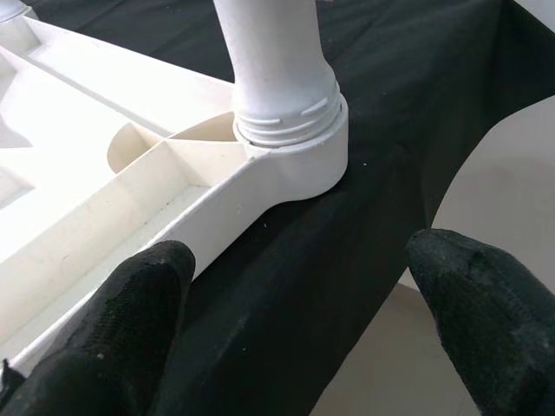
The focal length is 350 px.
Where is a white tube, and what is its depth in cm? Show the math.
Pixel: (288, 97)
Edges: (235, 75), (324, 60)
Size in pixels = √((324 − 235)² + (75 − 60)²) = 90 px
Actual size ≈ 4.5 cm
Depth = focal length × actual size ÷ size in pixels = 350 × 4.5 ÷ 90 = 17.5 cm
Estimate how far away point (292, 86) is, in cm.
17.1
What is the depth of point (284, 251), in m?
0.186
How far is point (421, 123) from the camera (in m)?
0.258
